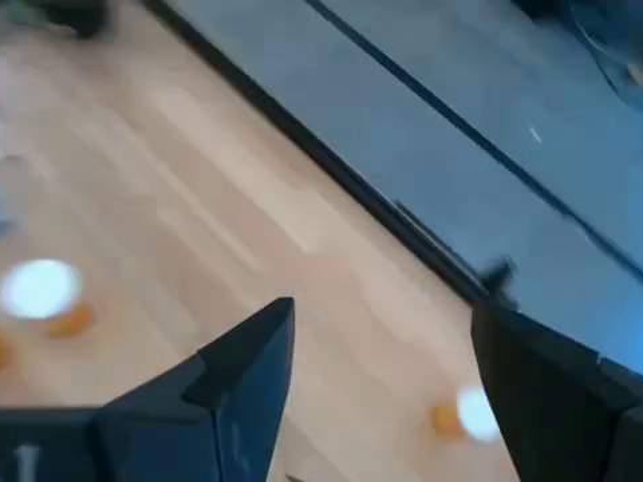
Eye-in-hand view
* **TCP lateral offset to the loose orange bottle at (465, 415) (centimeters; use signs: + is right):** 10
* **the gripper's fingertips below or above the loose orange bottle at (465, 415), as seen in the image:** above
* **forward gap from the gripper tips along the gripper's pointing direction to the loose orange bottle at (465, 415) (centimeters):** 23
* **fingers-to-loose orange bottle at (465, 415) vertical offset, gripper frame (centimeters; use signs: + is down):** 24
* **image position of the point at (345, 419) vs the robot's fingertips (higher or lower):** lower
